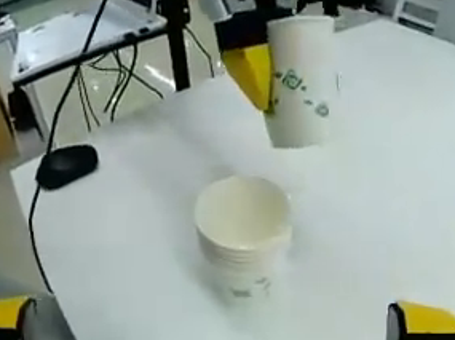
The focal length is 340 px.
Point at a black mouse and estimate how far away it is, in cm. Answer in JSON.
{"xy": [71, 163], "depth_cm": 45.5}
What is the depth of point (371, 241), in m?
0.33
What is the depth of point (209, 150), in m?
0.49
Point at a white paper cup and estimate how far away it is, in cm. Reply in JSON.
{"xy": [300, 40], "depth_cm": 20.0}
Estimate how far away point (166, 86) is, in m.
2.12
